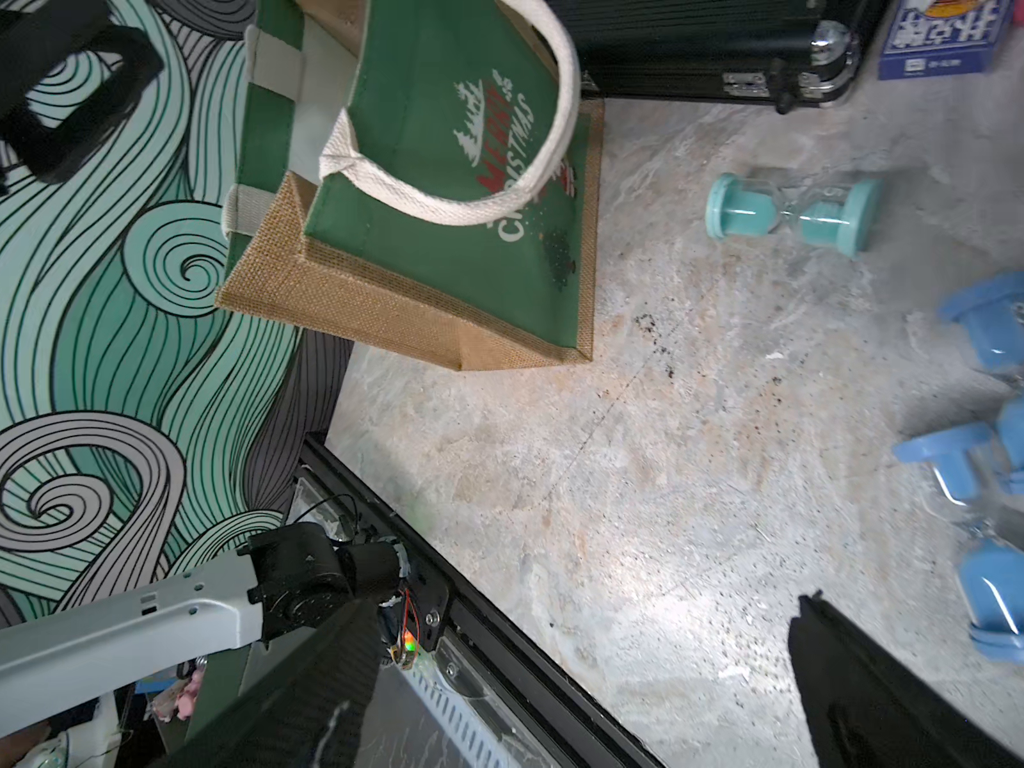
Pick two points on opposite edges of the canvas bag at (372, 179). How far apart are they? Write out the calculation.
Actual size ~ 28.9 cm
Edges: (237, 173), (596, 190)
Size in the image = sqrt((596 - 237)**2 + (190 - 173)**2) = 359 px
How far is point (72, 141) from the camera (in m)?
0.205
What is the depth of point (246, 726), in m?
0.065
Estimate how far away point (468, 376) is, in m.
0.494
